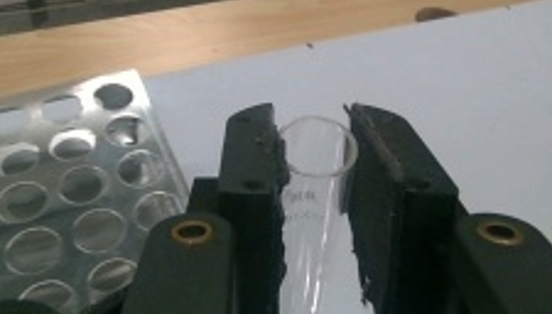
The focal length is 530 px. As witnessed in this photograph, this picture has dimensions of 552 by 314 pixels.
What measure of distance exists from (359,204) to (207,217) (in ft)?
0.109

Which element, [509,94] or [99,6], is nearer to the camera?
[509,94]

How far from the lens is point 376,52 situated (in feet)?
1.349

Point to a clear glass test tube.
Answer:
[307,217]

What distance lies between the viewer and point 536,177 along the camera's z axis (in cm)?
34.4

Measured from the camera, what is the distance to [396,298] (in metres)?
0.085

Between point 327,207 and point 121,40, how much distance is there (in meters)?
0.361

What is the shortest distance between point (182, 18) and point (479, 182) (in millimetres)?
269

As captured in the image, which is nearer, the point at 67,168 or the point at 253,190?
the point at 253,190

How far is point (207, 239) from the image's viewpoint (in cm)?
7.3

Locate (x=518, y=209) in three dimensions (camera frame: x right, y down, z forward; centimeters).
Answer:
(14.5, 3.1, 32.4)

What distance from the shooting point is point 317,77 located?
0.385 metres

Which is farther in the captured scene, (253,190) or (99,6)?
(99,6)

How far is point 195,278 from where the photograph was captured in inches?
2.55

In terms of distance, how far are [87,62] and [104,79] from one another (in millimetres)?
161

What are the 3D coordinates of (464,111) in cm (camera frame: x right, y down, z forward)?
(13.2, -3.2, 37.7)

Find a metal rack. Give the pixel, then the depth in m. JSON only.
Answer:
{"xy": [38, 204], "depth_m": 0.202}

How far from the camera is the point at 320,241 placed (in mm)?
102

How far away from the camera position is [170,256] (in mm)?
69
